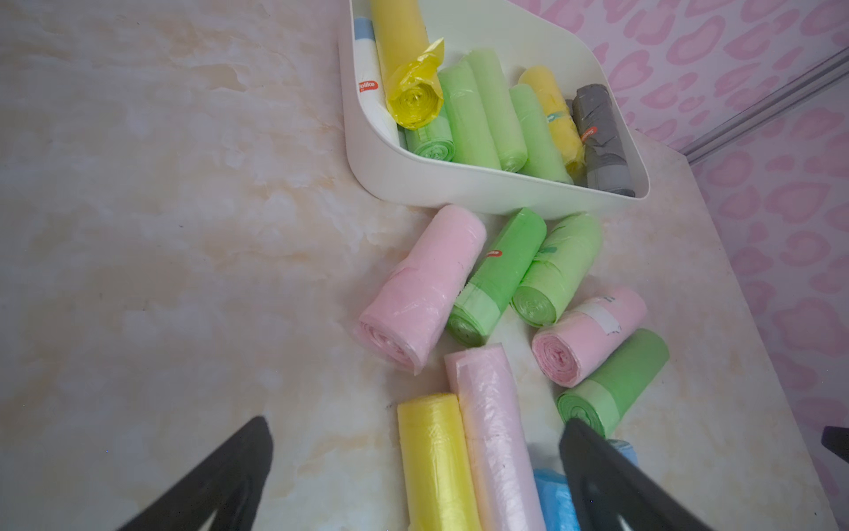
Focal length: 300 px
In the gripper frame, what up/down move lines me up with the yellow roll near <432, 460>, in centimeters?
9 centimeters down.

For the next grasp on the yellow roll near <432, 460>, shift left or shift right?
Right.

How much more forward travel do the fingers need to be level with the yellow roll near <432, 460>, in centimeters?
Roughly 5 centimeters.

